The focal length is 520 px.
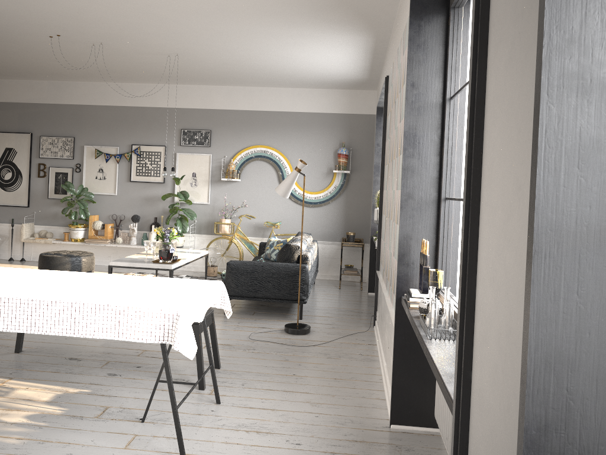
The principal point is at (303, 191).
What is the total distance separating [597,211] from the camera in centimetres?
85

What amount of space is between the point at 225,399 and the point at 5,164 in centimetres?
713

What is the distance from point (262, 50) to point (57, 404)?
167 inches

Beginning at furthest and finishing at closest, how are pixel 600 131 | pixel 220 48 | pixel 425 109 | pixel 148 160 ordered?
pixel 148 160 → pixel 220 48 → pixel 425 109 → pixel 600 131

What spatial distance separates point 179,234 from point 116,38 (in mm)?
3322

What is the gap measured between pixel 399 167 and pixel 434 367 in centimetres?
202

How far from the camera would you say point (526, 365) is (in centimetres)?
86

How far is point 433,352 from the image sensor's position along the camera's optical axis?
207 cm

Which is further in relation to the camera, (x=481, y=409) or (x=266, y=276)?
(x=266, y=276)

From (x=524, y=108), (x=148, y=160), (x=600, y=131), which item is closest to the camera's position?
(x=600, y=131)

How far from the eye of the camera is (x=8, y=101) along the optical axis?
345 inches

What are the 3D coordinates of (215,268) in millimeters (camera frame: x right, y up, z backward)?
(-1336, -1160, -7962)

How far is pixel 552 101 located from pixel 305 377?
346cm

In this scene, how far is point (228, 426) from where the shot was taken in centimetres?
307

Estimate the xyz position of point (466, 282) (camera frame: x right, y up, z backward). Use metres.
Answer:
(0.43, -0.24, -1.37)

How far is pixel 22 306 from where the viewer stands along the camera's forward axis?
8.85 ft

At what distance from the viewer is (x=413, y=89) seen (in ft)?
10.3

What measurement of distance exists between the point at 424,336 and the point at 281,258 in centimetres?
374

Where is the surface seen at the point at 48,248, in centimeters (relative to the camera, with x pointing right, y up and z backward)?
(-423, -94, -869)

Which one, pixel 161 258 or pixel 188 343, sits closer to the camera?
pixel 188 343

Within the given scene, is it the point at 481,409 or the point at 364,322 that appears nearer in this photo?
the point at 481,409

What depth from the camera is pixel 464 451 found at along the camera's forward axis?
1.37m

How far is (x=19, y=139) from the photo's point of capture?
28.6 feet
